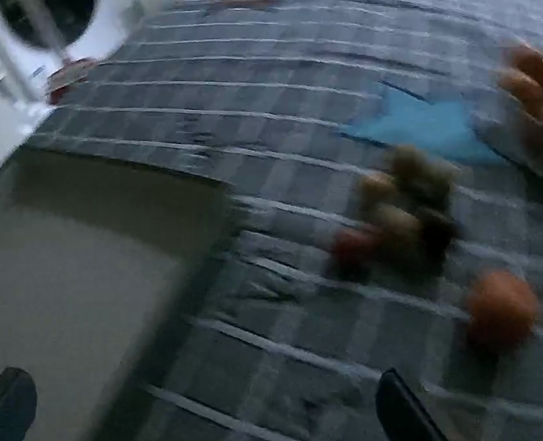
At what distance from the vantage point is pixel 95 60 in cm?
119.8

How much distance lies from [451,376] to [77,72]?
1.366 meters

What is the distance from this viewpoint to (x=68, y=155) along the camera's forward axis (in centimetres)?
27.6

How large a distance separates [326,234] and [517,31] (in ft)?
1.202

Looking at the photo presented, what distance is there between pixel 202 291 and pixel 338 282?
0.075 metres

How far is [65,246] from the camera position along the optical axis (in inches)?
9.94

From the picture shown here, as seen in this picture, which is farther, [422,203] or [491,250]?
[422,203]

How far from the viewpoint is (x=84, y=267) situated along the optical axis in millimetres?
239

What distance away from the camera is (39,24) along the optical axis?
0.988 metres

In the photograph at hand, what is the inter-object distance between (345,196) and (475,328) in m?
0.113

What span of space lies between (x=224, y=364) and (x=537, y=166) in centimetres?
23.8

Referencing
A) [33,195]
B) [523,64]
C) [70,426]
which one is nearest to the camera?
[70,426]

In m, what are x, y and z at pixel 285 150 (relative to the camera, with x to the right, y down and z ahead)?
(0.010, -0.049, 0.282)

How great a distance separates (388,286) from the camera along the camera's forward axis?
0.686 feet

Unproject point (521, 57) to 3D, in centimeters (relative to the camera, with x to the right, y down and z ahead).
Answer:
(18.8, -12.1, 23.9)

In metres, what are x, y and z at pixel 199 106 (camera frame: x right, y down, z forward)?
(-0.059, -0.097, 0.331)

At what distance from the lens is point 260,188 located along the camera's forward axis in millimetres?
263

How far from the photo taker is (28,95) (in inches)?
48.11

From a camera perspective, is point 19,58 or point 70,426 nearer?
point 70,426

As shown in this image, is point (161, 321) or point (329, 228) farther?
point (329, 228)

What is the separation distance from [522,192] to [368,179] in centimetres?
11.3

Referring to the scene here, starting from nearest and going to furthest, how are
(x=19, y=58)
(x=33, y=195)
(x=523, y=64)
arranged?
(x=523, y=64), (x=33, y=195), (x=19, y=58)

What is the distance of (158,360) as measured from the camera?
0.648ft
